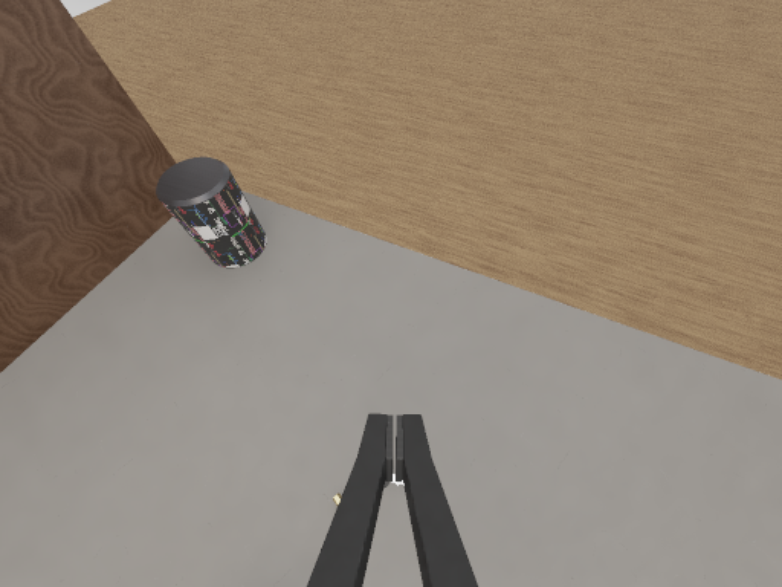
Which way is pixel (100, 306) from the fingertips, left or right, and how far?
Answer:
left by 35 cm
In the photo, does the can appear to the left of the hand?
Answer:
yes
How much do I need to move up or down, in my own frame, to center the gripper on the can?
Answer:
up by 4 cm
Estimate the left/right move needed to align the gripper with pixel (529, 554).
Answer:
right by 10 cm
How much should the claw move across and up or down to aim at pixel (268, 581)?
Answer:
left by 10 cm, down by 21 cm
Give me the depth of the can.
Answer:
32 cm
